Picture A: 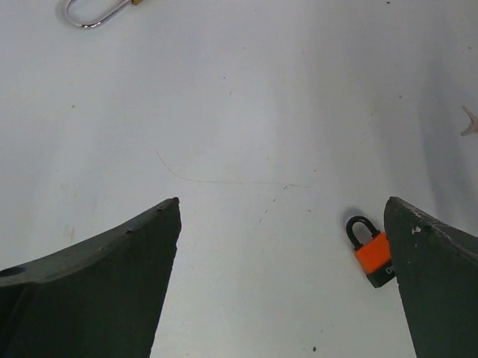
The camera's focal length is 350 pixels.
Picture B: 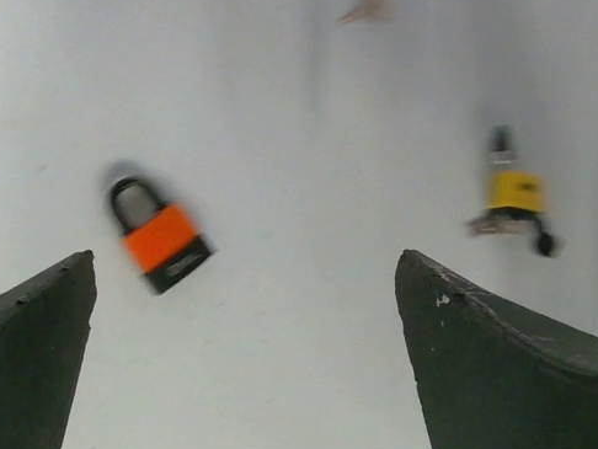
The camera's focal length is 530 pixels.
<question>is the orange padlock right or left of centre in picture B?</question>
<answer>left</answer>
